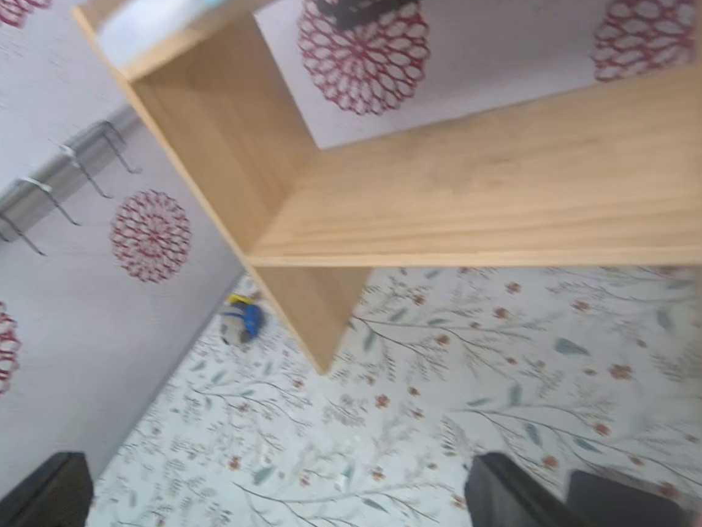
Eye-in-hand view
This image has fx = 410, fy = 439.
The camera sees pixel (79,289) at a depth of 64.5 cm.
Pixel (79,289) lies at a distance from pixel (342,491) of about 52.8 cm.
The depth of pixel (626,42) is 52.0 cm.
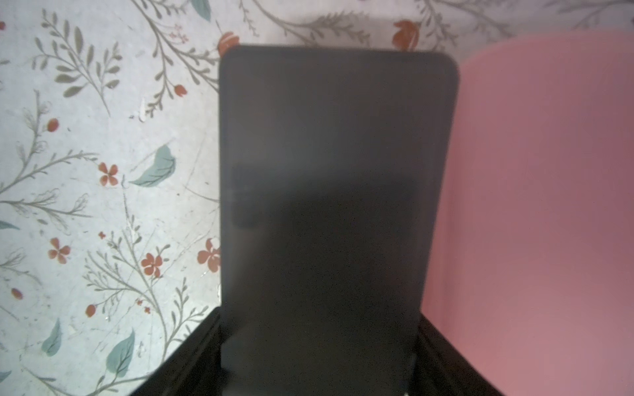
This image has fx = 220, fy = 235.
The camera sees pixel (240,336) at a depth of 7.4 cm.
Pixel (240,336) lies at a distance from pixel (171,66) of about 11.5 cm.
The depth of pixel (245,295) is 7.1 cm.
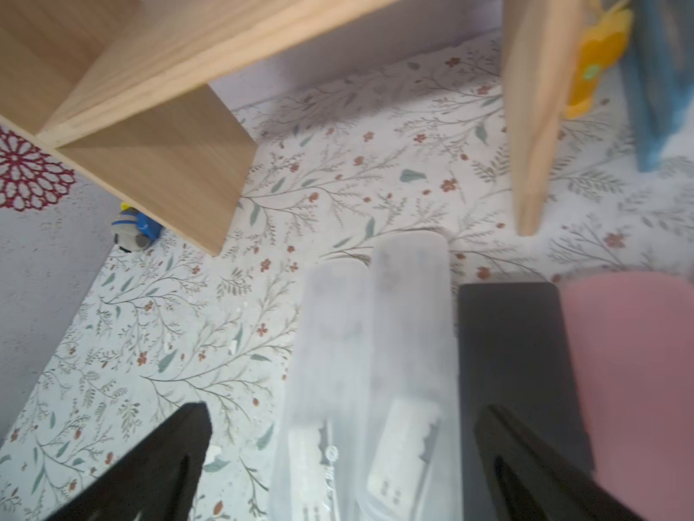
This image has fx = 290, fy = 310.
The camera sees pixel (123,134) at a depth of 30.4 cm.
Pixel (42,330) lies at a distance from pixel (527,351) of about 77.8 cm.
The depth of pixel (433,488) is 21.2 cm.
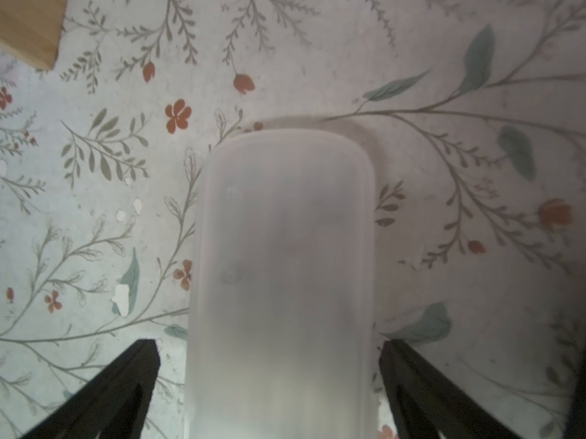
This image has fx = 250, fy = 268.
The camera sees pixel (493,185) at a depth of 11.1 cm.
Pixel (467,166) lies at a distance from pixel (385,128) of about 3.7 cm.
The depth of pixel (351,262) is 11.4 cm.
